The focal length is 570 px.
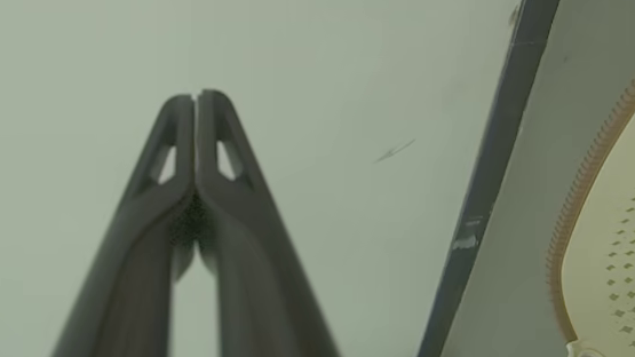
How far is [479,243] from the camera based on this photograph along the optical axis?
94.1cm

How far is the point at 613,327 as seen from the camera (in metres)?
0.546

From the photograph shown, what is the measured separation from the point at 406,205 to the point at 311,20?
349 millimetres

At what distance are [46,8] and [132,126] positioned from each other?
0.554 ft

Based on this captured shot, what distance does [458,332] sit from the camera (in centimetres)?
104.8

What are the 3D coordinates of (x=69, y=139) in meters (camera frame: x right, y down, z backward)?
(-0.269, -0.040, -0.589)

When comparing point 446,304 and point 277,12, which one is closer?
point 277,12

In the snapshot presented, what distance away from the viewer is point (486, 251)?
92.7 cm

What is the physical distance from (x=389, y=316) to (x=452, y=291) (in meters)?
0.110

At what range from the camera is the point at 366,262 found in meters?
0.922

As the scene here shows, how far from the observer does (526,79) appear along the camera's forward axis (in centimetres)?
74.5

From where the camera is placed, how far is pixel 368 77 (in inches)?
26.55

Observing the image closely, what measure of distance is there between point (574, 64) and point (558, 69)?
0.025m

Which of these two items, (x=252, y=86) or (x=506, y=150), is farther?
(x=506, y=150)

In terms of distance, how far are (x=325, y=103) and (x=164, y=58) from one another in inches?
8.05

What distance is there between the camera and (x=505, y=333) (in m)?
0.917

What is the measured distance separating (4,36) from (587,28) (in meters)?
0.599

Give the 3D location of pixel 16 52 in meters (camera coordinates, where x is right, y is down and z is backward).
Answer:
(-0.290, -0.121, -0.498)

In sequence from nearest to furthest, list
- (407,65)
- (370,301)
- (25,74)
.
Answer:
1. (25,74)
2. (407,65)
3. (370,301)

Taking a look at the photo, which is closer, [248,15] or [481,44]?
[248,15]

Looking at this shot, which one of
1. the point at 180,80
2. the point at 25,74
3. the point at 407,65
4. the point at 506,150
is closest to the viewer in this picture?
the point at 25,74

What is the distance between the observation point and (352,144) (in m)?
0.741

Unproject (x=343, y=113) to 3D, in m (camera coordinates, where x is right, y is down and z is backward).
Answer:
(0.032, -0.079, -0.703)
